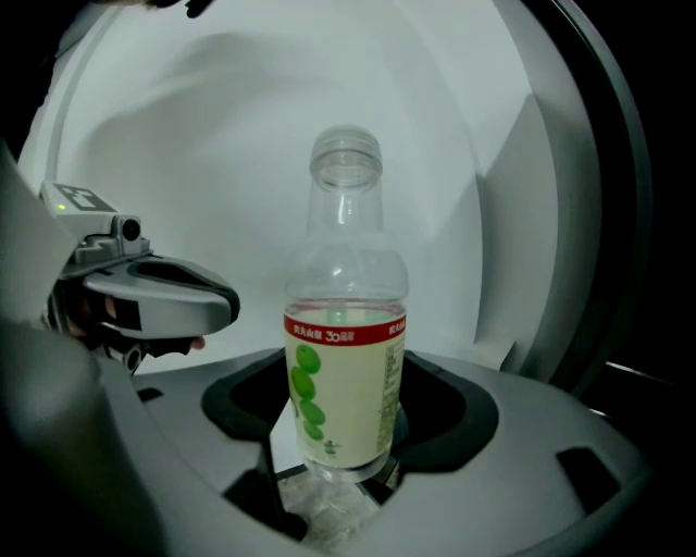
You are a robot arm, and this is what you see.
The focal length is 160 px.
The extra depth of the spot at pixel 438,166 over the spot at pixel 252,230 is 8 cm.
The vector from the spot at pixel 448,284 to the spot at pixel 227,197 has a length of 56 cm.
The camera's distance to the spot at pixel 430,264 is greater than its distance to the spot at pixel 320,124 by 20 cm.
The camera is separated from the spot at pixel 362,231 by 30 cm.
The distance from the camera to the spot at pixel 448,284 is 43 cm.
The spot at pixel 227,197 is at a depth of 23 cm.
